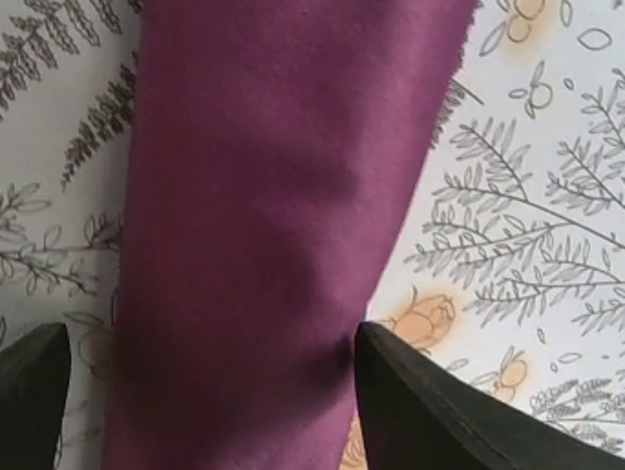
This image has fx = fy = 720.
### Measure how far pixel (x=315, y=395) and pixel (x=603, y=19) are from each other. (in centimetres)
It comes to 11.6 centimetres.

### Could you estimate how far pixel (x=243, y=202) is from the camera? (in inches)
Close to 5.0 inches.

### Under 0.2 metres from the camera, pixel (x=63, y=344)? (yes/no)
yes

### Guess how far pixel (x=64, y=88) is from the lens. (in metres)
That's 0.129 metres.

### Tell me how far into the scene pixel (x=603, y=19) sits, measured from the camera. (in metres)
It's 0.185 metres away.

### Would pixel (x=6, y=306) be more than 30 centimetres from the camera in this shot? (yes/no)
no

